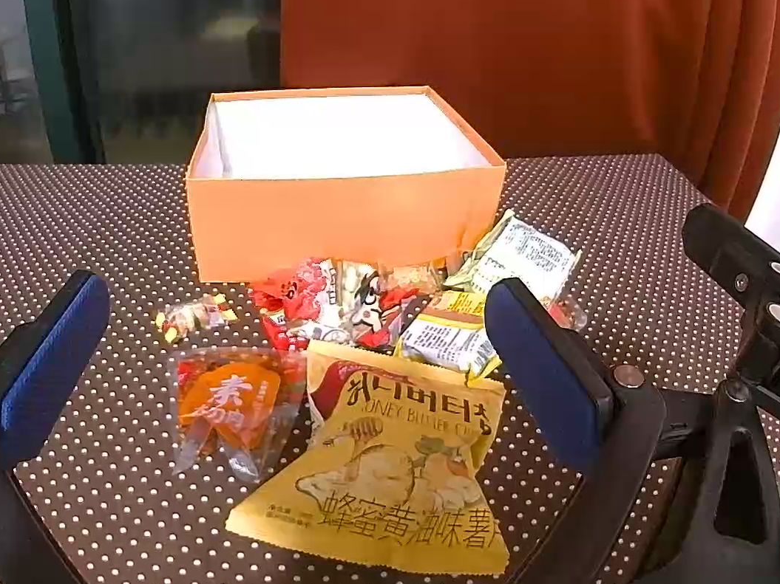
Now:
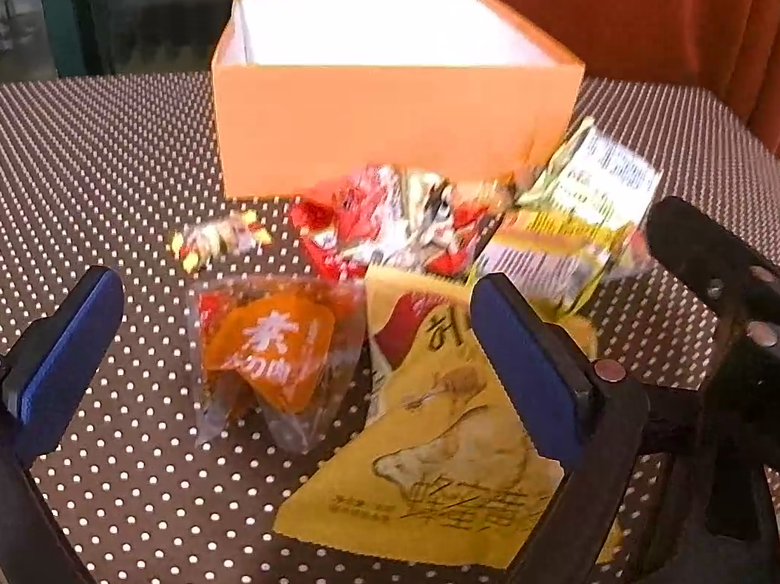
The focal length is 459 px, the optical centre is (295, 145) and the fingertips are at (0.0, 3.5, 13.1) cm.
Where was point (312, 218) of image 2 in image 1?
[269, 301]
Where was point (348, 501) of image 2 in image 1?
[278, 509]
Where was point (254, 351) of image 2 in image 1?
[217, 404]
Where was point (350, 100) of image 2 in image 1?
[299, 205]
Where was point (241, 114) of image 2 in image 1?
[211, 217]
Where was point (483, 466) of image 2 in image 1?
[378, 489]
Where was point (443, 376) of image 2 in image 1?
[350, 423]
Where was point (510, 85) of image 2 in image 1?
[442, 186]
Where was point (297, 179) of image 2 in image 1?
[259, 268]
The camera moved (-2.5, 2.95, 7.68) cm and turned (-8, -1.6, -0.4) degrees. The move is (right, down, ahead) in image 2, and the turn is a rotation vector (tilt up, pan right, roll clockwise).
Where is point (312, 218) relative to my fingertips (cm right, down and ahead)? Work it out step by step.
Same point in image 1: (269, 301)
Lens distortion: small
Without the rotation = (269, 301) rotated by (8, 1.6, 0.4) degrees = (282, 232)
Shift in x = 282 - 312 = -30 px
Pixels from centre = 282 - 295 = -13 px
Depth = (focal length * move right - pixels from centre * move ahead) / shift = (459 * (-2.5) - (-13) * 7.68) / (-30) = (-1147.5 - (-99.84)) / (-30) = -1047.66 / (-30) = 34.9 cm
Right of the camera = (x - centre x) * depth / focal length = (312 - 295) * 34.9 / 459 = 1.3 cm
Down from the camera = (y - centre y) * depth / focal length = (218 - 145) * 34.9 / 459 = 5.6 cm
From the fingertips = (right, down, depth) - fingertips = (1.3, 5.6, 34.9) - (0.0, 3.5, 13.1) = (1.3, 2.1, 21.8) cm
Between the fingers? no
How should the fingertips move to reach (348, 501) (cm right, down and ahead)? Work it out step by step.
Same point in image 1: (278, 509)
Lens distortion: too large to triangulate
Depth by eye: about 13.9 cm
Right of the camera: about 2.1 cm
Down from the camera: about 14.0 cm
From the fingertips = (right, down, depth) - fingertips = (2.1, 14.0, 13.9) - (0.0, 3.5, 13.1) = (2.1, 10.5, 0.8) cm
Between the fingers? no
